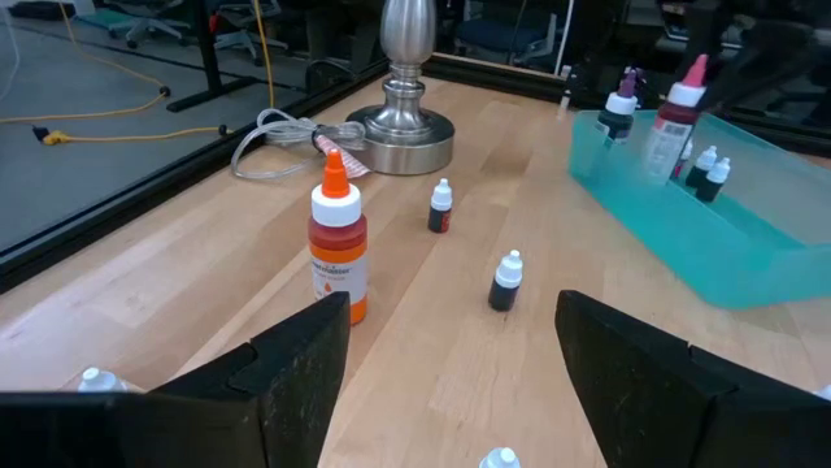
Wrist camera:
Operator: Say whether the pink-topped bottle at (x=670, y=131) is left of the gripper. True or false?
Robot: false
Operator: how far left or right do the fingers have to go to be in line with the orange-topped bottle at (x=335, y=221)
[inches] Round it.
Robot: 2 left
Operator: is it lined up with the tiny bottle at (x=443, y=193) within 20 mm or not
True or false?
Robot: false
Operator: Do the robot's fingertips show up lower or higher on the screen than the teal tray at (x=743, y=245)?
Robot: lower
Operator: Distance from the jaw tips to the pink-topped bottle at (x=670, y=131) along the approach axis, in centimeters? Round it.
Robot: 30
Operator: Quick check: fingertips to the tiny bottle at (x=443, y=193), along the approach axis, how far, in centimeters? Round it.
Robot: 25
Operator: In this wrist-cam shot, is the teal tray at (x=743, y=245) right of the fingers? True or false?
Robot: true
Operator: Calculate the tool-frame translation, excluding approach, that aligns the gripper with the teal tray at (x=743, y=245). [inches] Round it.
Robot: 9 right / 2 down
